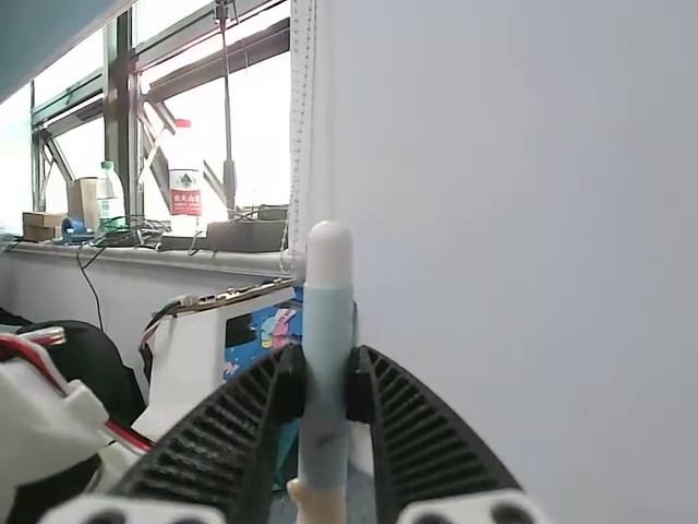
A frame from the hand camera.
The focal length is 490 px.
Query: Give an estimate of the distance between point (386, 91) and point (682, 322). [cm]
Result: 39.3 cm
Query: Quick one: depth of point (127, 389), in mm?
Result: 906 mm
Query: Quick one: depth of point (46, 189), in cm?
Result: 216.4 cm
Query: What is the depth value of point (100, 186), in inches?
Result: 56.1 in
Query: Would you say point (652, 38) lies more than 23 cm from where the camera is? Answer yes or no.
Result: yes
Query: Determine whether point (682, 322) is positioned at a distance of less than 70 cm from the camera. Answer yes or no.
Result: yes
